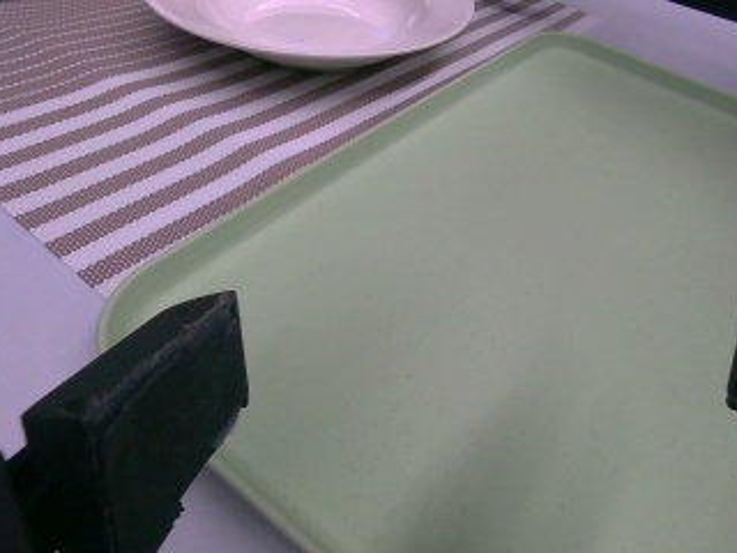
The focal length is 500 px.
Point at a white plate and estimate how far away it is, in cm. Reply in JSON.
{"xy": [305, 33], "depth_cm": 34.0}
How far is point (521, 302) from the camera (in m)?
0.212
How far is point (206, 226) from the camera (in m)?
0.202
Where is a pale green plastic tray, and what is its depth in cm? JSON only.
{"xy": [494, 273], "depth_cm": 22.1}
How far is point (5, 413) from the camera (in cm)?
15.7
